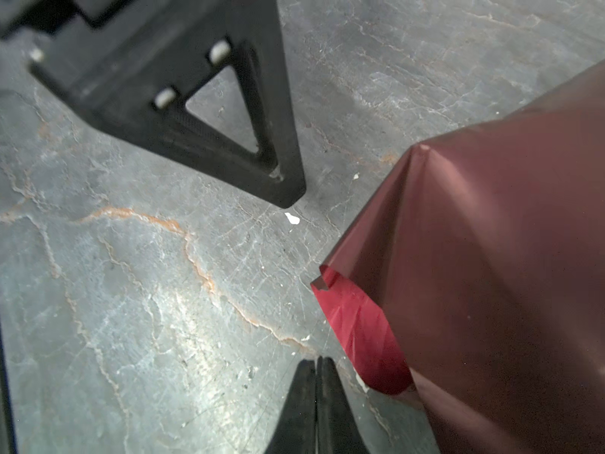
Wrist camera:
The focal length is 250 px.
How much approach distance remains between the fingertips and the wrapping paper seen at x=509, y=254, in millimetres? Approx. 9 mm.
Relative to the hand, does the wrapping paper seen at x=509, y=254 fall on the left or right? I'm going with right.
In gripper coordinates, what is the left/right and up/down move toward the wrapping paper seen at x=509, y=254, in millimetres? Shift 64 mm right and 43 mm up.
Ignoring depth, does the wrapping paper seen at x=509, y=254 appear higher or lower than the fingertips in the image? In the image, the wrapping paper seen at x=509, y=254 appears higher than the fingertips.
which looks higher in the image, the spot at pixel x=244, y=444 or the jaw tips In the image, the jaw tips appear higher than the spot at pixel x=244, y=444.
